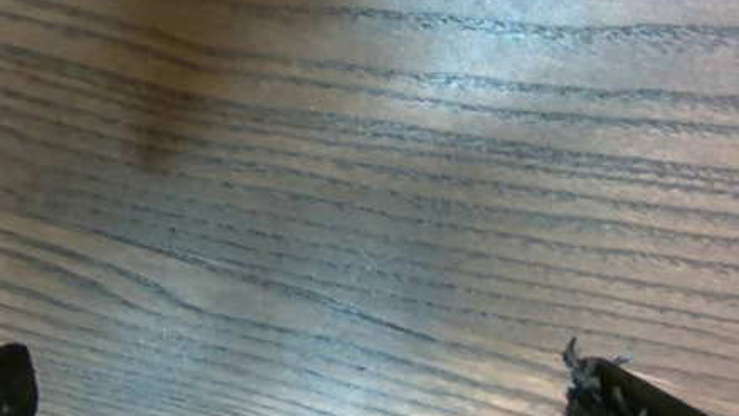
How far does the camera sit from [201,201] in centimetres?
12.6

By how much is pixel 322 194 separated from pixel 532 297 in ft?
0.19

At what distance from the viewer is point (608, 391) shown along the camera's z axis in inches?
3.58

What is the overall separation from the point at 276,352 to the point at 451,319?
4.6 cm

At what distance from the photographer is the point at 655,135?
0.418ft

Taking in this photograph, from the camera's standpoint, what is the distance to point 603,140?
12.7 centimetres

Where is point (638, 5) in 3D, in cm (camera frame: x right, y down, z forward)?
(5.5, -4.1, 11.6)

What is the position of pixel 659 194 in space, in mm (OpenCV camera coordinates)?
(66, -3, 133)

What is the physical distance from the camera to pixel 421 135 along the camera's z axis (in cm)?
12.4

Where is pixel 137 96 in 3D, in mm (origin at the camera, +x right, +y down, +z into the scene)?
(-51, -25, 116)

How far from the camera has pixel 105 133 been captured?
0.12 meters

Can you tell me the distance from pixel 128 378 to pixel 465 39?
122 mm

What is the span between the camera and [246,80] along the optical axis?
0.380ft

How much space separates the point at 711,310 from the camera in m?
0.15

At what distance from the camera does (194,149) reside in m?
0.12

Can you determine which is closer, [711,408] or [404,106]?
[404,106]

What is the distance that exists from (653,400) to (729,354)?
0.291ft

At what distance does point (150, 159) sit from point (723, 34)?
126 mm

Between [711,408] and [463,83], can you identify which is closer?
[463,83]

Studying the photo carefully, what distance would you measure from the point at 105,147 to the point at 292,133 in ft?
0.14

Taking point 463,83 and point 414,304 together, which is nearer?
point 463,83
